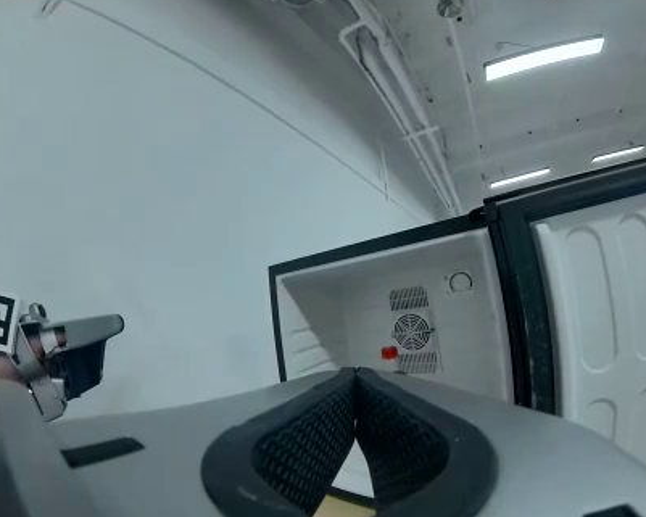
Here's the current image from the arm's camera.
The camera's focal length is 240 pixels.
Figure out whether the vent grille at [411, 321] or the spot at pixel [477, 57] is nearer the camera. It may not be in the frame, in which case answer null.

vent grille at [411, 321]

